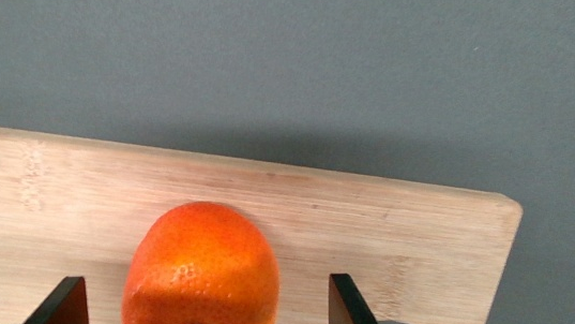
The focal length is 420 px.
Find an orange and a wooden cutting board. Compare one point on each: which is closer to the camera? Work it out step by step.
Orange: pixel (202, 284), depth ≈ 14.6 cm
Wooden cutting board: pixel (0, 212), depth ≈ 19.9 cm
Compare the depths: 14.6 < 19.9
Answer: orange
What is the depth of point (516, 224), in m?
0.206
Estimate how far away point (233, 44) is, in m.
0.195
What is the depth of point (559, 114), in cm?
20.8
